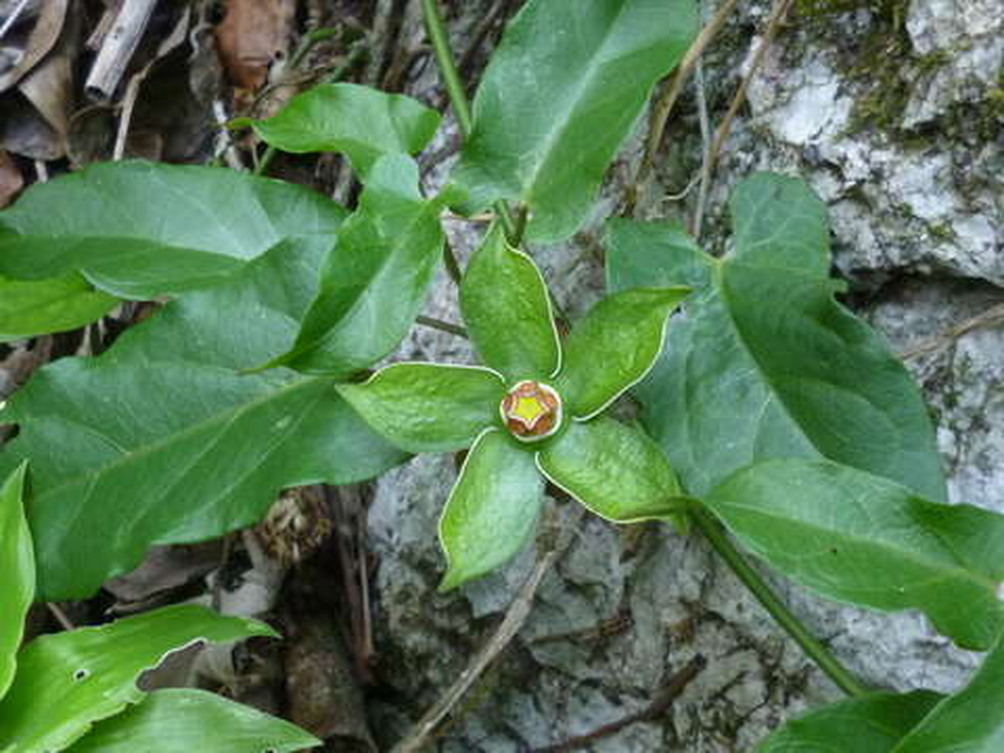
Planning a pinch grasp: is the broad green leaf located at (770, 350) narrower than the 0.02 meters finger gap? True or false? False
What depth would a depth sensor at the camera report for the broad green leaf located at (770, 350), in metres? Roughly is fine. 0.28
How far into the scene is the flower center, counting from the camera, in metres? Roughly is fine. 0.26
